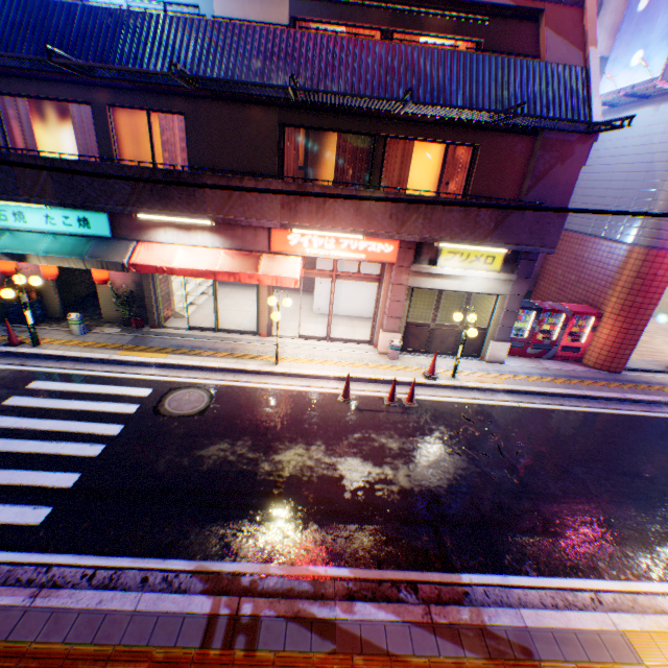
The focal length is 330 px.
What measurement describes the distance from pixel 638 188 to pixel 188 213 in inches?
569

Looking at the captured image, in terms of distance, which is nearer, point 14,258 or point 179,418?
point 179,418

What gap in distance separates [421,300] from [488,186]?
539 centimetres

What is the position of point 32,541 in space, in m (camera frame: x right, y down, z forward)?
(-4.90, 3.37, 5.43)

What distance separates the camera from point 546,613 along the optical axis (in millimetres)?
4992

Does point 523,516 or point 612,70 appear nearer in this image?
point 523,516

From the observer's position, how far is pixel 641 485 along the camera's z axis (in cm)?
779

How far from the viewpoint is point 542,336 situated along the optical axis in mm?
12680

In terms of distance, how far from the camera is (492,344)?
1202 centimetres

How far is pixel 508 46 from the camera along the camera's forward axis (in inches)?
404

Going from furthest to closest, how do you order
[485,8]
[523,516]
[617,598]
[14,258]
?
[14,258]
[485,8]
[523,516]
[617,598]

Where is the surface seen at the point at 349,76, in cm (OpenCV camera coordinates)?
(38, -643, 834)

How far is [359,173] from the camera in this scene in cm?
1038

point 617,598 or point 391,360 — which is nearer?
point 617,598

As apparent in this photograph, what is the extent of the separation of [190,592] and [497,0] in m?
15.0

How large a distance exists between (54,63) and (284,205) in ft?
17.7

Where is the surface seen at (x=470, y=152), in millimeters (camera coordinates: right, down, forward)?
(4148, -5515, 10172)

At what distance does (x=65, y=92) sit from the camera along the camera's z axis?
30.0ft

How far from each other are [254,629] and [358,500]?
279cm

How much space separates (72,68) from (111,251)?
4.60 metres

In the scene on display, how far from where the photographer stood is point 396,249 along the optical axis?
1071 cm

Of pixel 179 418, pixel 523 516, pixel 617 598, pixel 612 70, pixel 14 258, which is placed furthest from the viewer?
pixel 612 70

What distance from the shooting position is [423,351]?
12.4 meters
